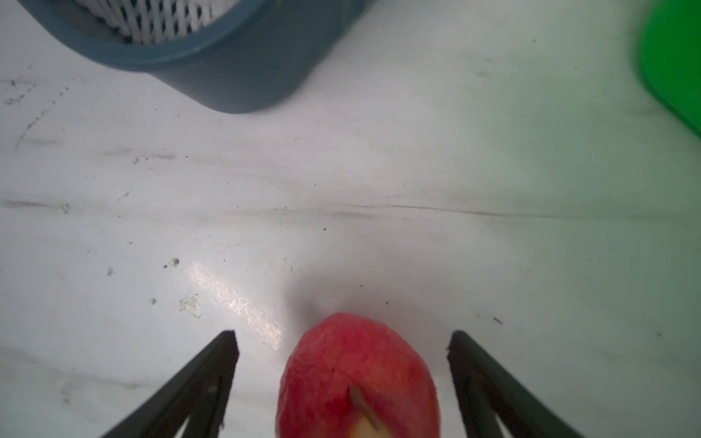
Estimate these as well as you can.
The fingertips would draw even with the dark blue bin @ x=239, y=64 after a forward move of 4.0 centimetres.
The up/down move of the end effector in its own frame that lines it up with the dark blue bin @ x=239, y=64 is 9.2 centimetres up.
Measured sideways from the fingers, the position of the dark blue bin @ x=239, y=64 is 3.9 centimetres left.
